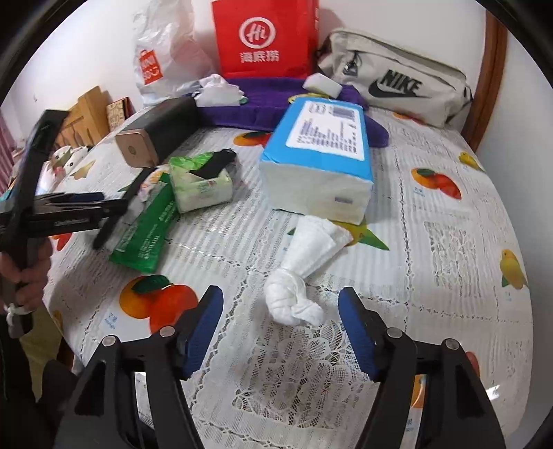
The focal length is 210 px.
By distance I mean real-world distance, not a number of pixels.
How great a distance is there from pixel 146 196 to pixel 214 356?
0.631ft

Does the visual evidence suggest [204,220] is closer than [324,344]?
No

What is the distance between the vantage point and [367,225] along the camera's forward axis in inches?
7.26

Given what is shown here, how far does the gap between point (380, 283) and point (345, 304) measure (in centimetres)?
6.4

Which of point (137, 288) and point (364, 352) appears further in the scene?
point (137, 288)

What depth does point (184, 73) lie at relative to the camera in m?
0.373

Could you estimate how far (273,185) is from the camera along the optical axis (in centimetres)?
17.1

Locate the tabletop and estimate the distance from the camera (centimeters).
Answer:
(449,241), 16.8 centimeters

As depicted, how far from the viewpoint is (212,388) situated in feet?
0.351

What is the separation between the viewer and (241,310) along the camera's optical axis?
141 millimetres

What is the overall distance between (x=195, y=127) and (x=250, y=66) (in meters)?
0.253

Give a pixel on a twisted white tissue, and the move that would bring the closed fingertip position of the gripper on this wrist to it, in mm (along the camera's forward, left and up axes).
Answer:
(303, 273), offset (13, -14, 10)

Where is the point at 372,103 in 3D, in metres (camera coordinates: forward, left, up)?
(0.371, -0.199, 0.288)

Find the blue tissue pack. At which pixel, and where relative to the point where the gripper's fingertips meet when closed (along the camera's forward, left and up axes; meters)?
(321, 162), offset (0.020, -0.029, 0.090)

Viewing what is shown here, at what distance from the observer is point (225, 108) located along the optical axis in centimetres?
27.9

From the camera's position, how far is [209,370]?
11.4 cm

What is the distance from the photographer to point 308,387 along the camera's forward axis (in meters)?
0.108

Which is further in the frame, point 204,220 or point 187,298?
point 204,220

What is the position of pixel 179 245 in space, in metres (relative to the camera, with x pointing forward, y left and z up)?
(0.176, 0.091, -0.009)

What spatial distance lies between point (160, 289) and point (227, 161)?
0.500 feet
